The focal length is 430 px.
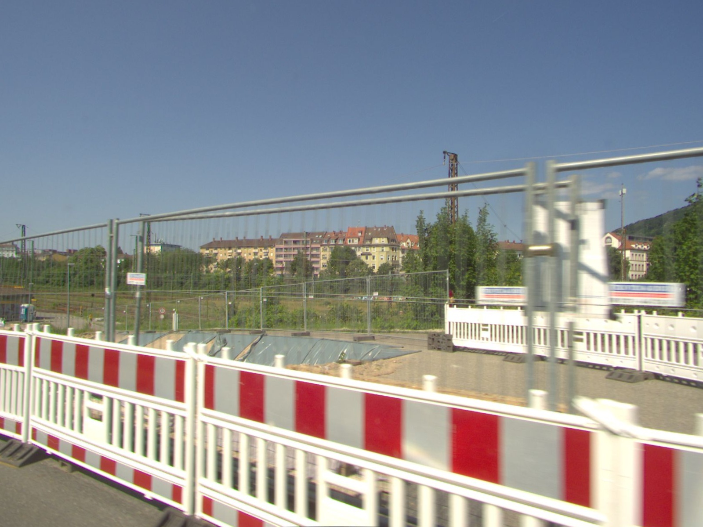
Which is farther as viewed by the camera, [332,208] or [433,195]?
[332,208]

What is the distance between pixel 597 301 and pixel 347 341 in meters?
11.5

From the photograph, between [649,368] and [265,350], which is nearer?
[649,368]

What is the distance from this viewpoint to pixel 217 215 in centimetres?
325

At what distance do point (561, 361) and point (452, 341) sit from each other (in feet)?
7.78

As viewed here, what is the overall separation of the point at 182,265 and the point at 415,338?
11.8 metres

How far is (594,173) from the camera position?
1.97 m

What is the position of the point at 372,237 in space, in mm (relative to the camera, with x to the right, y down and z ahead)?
(134, -158, 2774)

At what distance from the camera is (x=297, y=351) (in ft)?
46.3

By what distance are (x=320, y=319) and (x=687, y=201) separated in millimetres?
17264

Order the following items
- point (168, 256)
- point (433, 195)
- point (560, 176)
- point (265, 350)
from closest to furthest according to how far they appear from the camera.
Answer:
point (560, 176) < point (433, 195) < point (168, 256) < point (265, 350)

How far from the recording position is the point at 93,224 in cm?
377

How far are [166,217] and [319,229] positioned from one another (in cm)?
147

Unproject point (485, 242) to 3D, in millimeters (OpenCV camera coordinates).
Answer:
(5739, -871, 18823)

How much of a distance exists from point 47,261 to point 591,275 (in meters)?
4.80

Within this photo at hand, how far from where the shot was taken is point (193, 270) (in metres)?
3.13

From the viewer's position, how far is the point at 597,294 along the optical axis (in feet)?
7.01

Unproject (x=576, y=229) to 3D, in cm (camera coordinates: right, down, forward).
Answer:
(115, -17, 226)

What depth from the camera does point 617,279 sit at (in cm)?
210

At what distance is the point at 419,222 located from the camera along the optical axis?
63.2ft

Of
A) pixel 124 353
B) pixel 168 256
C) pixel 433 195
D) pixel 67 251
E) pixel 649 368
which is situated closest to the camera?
pixel 433 195

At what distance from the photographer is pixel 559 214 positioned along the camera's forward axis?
1965mm

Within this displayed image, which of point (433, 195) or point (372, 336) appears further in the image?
point (372, 336)
